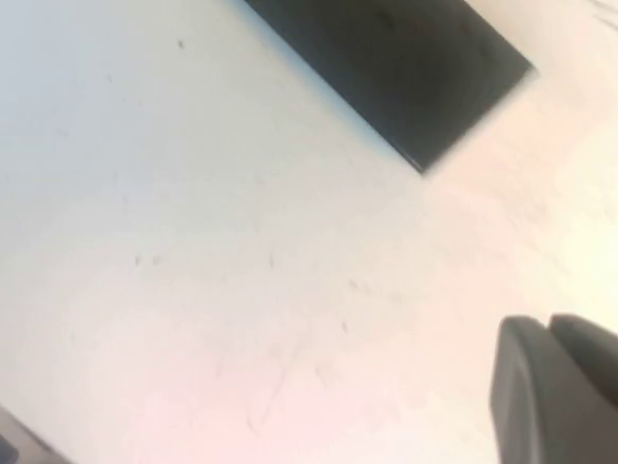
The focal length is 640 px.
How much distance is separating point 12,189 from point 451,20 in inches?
10.43

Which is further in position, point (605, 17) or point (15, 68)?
point (15, 68)

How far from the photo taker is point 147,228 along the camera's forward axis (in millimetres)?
366

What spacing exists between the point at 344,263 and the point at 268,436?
4.25 inches

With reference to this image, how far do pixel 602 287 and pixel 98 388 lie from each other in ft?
0.93

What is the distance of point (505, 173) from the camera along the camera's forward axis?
33.0cm

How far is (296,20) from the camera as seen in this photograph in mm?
315

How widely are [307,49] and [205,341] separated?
0.556 feet

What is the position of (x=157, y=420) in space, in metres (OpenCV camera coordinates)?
(-0.088, 0.110, 0.370)

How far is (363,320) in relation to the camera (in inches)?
13.64

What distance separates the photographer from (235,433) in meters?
0.36

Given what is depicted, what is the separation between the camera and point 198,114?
35.8 cm

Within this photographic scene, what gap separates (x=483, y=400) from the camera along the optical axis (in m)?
0.34

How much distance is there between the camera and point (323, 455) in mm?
354

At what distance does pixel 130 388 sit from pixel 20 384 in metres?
0.07

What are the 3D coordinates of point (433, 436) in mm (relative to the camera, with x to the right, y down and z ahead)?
(67, 110, 343)

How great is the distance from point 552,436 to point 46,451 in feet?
1.22

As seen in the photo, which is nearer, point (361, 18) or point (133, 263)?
point (361, 18)

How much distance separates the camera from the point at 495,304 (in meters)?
0.33

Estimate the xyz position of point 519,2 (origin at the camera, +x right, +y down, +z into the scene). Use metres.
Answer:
(0.104, -0.113, 0.323)
